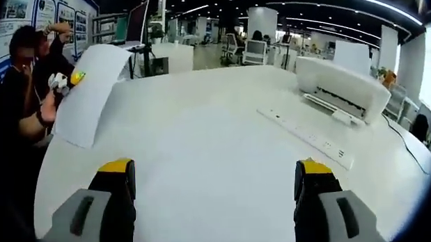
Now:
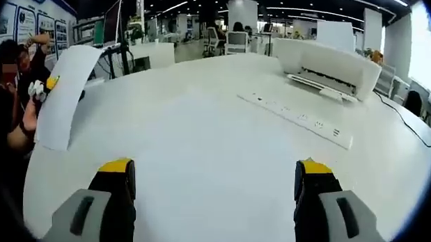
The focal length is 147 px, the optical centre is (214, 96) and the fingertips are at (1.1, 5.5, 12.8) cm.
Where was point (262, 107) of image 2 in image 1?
[277, 124]
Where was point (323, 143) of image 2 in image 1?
[328, 162]
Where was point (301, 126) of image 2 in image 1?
[312, 146]
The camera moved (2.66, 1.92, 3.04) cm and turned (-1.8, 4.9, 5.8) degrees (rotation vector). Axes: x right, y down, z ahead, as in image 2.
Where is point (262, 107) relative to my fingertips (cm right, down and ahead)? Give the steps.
Same point in image 1: (277, 124)
Lens distortion: small
With the camera's turn undone = (277, 124) rotated by (1.8, -4.9, -5.8) degrees = (265, 113)
Shift in y = 113 − 107 = 6 px, too small to triangulate
Depth by eye ≈ 31.3 cm
Right of the camera ≈ 10.7 cm
Down from the camera ≈ 2.4 cm
Offset = (right, down, depth) − fingertips = (10.7, 2.4, 31.3) − (1.1, 5.5, 12.8) = (9.6, -3.1, 18.5) cm
Between the fingers? no
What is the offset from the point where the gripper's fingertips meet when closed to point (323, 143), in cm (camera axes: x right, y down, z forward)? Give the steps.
Same point in image 1: (328, 162)
Lens distortion: too large to triangulate
Depth by eye ≈ 19.3 cm
Right of the camera ≈ 18.8 cm
Down from the camera ≈ 8.2 cm
Offset = (right, down, depth) − fingertips = (18.8, 8.2, 19.3) − (1.1, 5.5, 12.8) = (17.7, 2.7, 6.5) cm
Between the fingers? no
